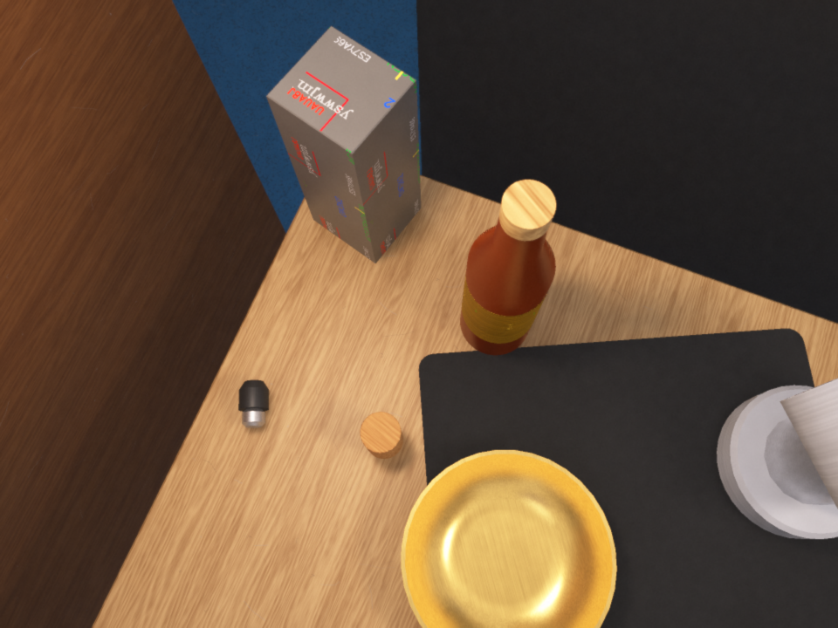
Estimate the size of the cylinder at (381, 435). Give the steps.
Physical span ≈ 3.6 cm
Endpoints: (371, 414), (392, 456)
Span in the image = √((392 - 371)² + (456 - 414)²) = 47 px
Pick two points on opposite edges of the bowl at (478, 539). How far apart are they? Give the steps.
Physical span ≈ 15.5 cm
Endpoints: (403, 539), (612, 539)
Span in the image = 612 - 403 = 209 px
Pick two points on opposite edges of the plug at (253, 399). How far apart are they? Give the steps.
Physical span ≈ 3.8 cm
Endpoints: (253, 380), (253, 427)
Span in the image = 427 - 380 = 47 px
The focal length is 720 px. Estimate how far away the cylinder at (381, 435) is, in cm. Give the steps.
Distance from the camera = focal length · physical span / span in the image = 720 · 3.6 / 47 = 55.1 cm
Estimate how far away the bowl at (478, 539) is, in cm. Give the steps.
Distance from the camera = focal length · physical span / span in the image = 720 · 15.5 / 209 = 53.4 cm
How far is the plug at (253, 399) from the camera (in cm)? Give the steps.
Distance from the camera = focal length · physical span / span in the image = 720 · 3.8 / 47 = 58.2 cm
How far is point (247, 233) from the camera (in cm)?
89.1
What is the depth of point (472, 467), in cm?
55.8
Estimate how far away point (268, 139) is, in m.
1.71
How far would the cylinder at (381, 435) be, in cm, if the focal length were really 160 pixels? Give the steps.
Distance from the camera = focal length · physical span / span in the image = 160 · 3.6 / 47 = 12.3 cm
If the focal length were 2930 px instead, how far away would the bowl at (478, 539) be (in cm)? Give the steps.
Distance from the camera = focal length · physical span / span in the image = 2930 · 15.5 / 209 = 217.3 cm
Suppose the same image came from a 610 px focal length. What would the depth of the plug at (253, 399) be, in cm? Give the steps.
Distance from the camera = focal length · physical span / span in the image = 610 · 3.8 / 47 = 49.3 cm
